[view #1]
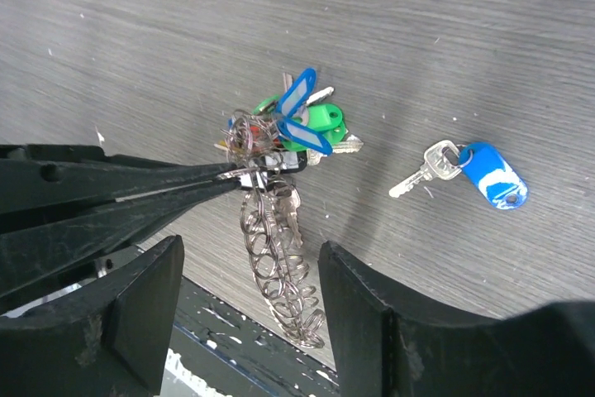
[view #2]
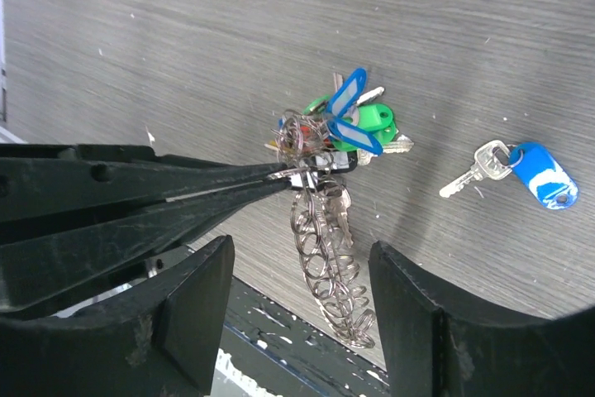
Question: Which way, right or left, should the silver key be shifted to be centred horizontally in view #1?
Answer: left

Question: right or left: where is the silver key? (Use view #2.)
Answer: right

